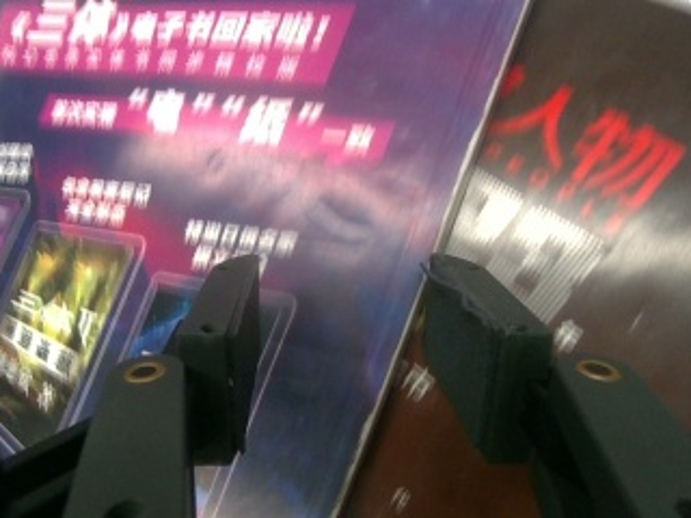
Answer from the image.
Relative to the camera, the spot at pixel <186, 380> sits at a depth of 67 mm.
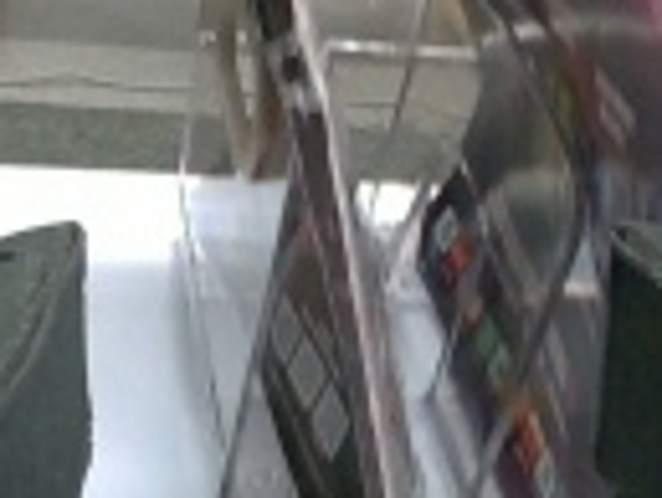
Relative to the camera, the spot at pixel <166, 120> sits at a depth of 1716 mm.
